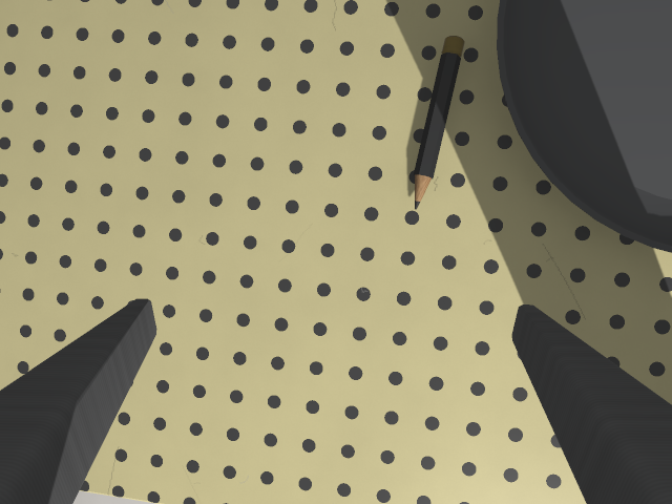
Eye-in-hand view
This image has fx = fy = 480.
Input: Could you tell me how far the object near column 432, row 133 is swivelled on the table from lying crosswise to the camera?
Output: 77 degrees
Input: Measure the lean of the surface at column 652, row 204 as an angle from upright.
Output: 74 degrees
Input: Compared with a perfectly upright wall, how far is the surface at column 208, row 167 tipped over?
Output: 90 degrees
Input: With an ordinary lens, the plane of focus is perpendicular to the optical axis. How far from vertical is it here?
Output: 83 degrees
